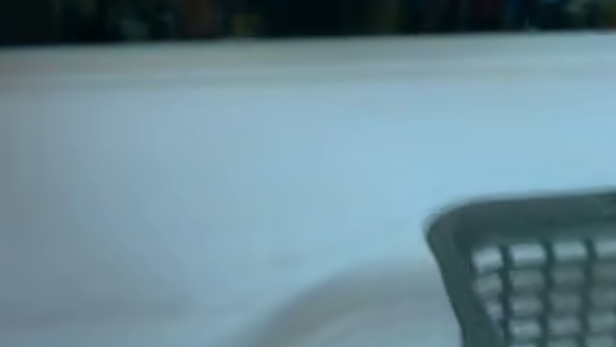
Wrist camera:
<question>At what distance from the camera does the spot at (114,229) appear in cm?</question>
<answer>63.9 cm</answer>
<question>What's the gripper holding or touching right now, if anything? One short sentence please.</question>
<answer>No gripper fingers are clearly visible, so I can't tell whether it's holding or touching anything.</answer>
<question>Nearer to camera: point (138,128), or point (602,292)?</question>
<answer>Point (602,292)</answer>
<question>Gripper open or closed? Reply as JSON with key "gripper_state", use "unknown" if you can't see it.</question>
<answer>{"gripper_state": "unknown"}</answer>
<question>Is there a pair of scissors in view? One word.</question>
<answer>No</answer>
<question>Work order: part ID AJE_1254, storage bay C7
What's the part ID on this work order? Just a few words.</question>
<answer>Part ID AJE_1254</answer>
